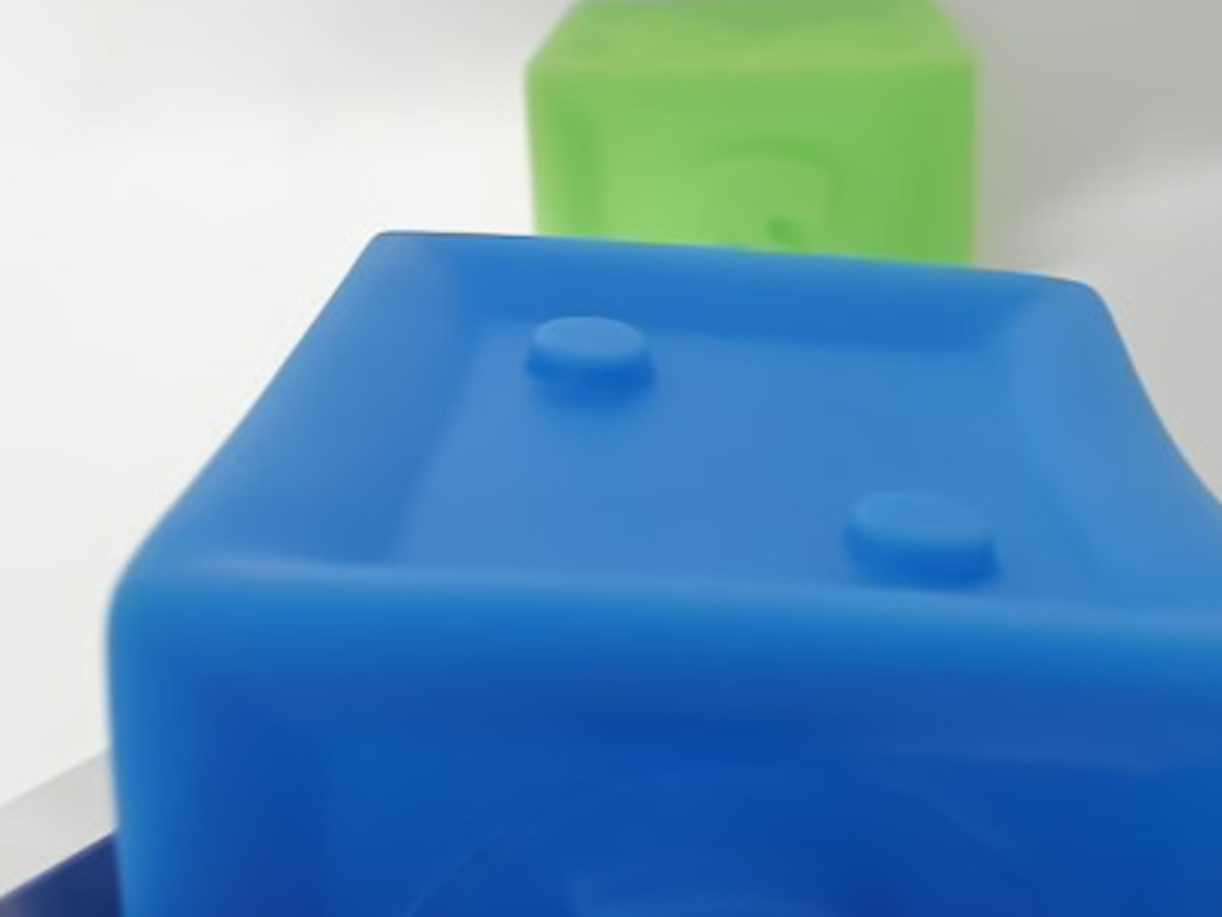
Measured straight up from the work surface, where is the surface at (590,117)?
5cm
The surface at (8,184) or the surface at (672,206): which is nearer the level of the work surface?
The surface at (8,184)
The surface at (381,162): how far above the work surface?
0cm
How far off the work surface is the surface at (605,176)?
5cm
